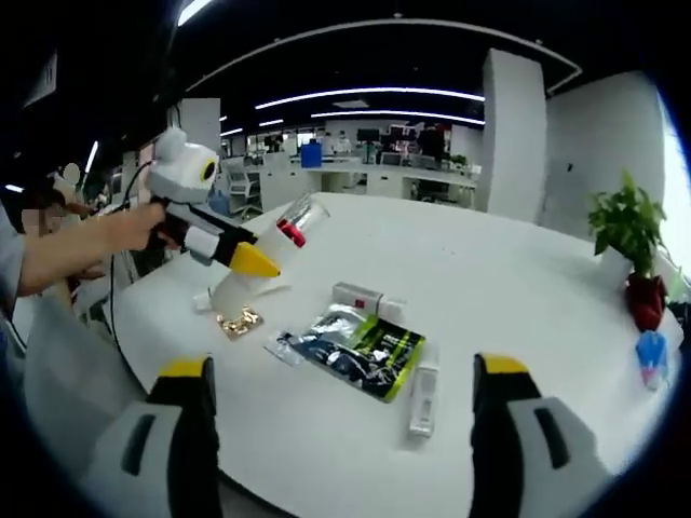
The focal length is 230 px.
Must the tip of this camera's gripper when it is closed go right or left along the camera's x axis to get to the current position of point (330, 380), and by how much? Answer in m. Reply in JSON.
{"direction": "left", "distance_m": 0.026}

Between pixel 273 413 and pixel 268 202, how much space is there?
3.063 m

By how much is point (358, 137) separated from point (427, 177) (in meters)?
3.343

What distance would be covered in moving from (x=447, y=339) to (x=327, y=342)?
17.1 centimetres

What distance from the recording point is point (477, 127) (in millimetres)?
3989

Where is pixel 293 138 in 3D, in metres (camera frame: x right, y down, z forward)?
(-1.155, -2.731, 4.627)

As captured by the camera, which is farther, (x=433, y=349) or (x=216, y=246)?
(x=433, y=349)

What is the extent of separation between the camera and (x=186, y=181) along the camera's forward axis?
0.172 metres

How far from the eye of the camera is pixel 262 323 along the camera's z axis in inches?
12.80

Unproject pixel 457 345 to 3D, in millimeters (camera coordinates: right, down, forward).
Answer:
(160, 125, 274)

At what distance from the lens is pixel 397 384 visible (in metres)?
0.227

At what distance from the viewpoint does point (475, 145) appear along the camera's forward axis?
418.5cm

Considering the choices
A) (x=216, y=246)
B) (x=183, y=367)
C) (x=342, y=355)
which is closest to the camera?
(x=183, y=367)

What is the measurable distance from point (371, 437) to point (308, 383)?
0.099 meters

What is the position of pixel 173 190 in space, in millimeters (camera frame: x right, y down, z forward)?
(-163, -64, 166)

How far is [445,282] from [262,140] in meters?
5.650

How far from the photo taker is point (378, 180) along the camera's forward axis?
7.494ft

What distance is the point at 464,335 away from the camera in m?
0.290

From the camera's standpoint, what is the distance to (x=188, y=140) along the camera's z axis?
3173 millimetres

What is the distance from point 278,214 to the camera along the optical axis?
0.851m

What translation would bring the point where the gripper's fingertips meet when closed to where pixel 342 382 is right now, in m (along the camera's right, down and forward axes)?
(-0.012, 0.091, 0.109)

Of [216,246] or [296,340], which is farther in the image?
[296,340]

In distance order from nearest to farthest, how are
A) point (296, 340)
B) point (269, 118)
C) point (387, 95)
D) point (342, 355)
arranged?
point (342, 355)
point (296, 340)
point (387, 95)
point (269, 118)

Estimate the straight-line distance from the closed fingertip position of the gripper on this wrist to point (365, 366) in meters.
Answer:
0.148

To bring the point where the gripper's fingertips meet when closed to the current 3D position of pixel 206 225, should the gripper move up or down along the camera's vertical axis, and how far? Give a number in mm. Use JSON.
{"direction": "up", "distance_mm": 86}

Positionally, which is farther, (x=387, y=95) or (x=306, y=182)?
(x=387, y=95)

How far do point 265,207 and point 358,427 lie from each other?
3161 millimetres
